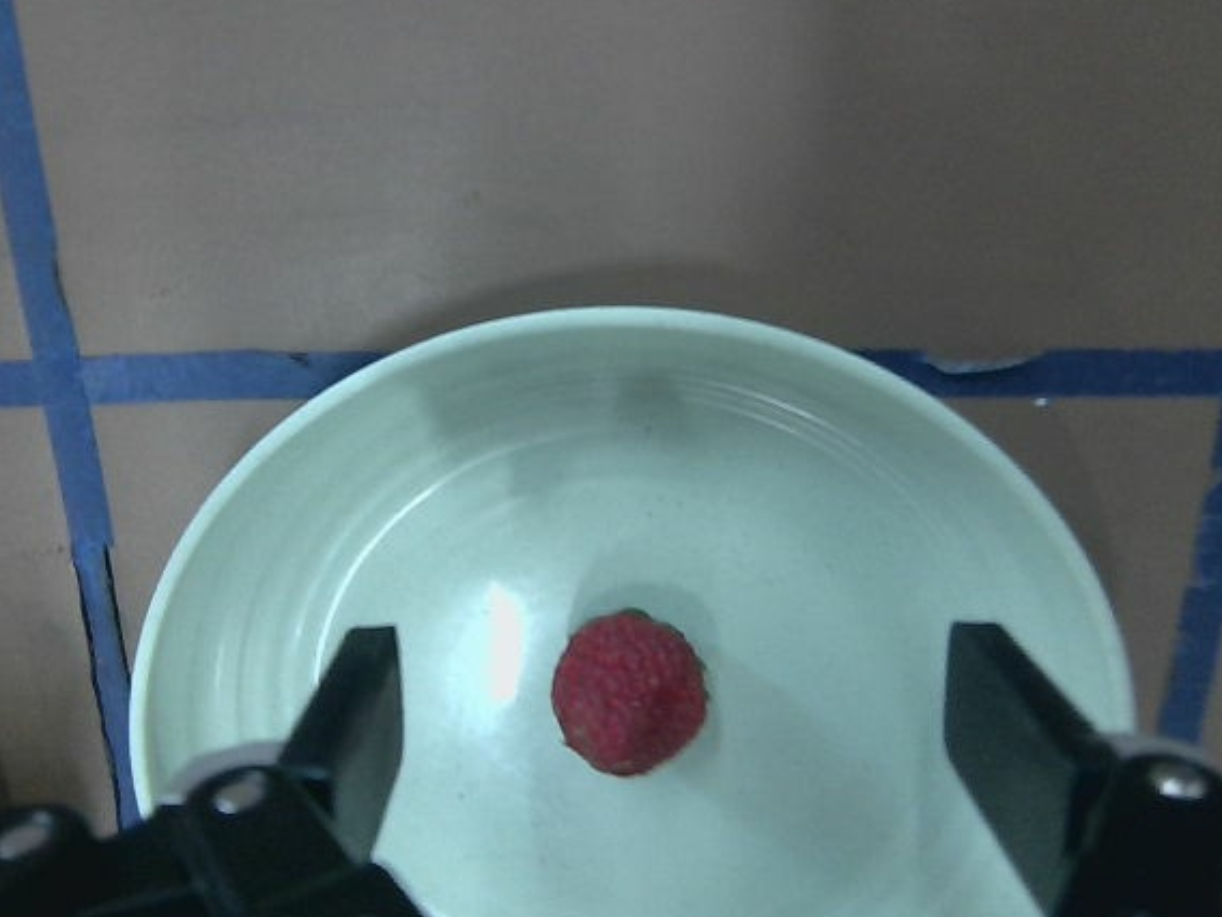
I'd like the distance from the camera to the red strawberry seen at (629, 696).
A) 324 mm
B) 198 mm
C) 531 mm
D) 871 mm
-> B)
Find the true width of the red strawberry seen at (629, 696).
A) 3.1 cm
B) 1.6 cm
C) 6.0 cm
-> A)
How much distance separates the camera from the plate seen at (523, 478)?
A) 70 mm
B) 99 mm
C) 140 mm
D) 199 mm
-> D)
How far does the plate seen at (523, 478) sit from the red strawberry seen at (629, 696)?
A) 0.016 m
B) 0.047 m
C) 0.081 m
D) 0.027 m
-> B)
